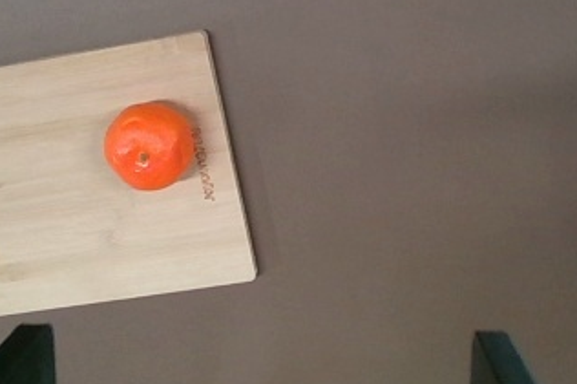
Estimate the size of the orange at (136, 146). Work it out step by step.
True size ≈ 7.3 cm
Opposite edges: (104, 146), (194, 146)
Size in the image = 194 − 104 = 90 px
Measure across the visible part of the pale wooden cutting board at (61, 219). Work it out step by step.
True size ≈ 23.6 cm
Opposite edges: (34, 63), (77, 304)
Size in the image = √((77 − 34)² + (304 − 63)²) = 245 px
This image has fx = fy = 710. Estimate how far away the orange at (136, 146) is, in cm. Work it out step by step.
Distance = focal length × true size ÷ size in the image = 710 × 7.3 ÷ 90 = 57.6 cm
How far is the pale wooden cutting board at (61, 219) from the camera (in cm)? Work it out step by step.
Distance = focal length × true size ÷ size in the image = 710 × 23.6 ÷ 245 = 68.4 cm
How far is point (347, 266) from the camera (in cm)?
67.5
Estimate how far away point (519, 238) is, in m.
0.66
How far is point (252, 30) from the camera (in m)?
0.63
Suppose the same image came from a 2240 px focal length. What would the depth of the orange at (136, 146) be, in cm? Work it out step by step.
Distance = focal length × true size ÷ size in the image = 2240 × 7.3 ÷ 90 = 181.7 cm
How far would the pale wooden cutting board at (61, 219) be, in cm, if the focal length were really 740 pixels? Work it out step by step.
Distance = focal length × true size ÷ size in the image = 740 × 23.6 ÷ 245 = 71.3 cm
